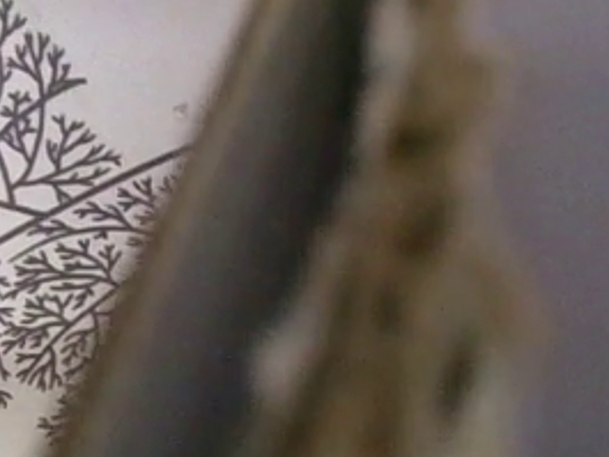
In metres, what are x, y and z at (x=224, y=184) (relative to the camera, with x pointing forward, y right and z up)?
(0.103, -0.009, 0.005)

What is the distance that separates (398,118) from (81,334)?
0.045m

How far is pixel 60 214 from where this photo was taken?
0.102 meters

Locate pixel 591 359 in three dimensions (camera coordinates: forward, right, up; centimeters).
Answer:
(11.8, 3.8, -1.7)

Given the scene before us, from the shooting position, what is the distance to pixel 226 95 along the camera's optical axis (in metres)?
0.104

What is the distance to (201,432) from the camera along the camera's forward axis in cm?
10.1

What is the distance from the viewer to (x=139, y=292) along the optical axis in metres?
0.104

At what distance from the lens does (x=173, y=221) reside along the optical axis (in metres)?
0.104

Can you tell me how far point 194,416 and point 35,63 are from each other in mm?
43

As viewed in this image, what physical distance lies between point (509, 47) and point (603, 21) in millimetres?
13

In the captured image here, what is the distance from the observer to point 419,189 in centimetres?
10.8

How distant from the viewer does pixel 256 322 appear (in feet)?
0.340

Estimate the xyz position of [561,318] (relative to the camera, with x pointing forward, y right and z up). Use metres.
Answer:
(0.116, 0.033, -0.012)

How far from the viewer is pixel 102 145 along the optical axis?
0.102 m

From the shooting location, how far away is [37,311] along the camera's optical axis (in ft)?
0.338

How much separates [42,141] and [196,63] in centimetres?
1.9

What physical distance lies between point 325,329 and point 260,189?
0.059 feet
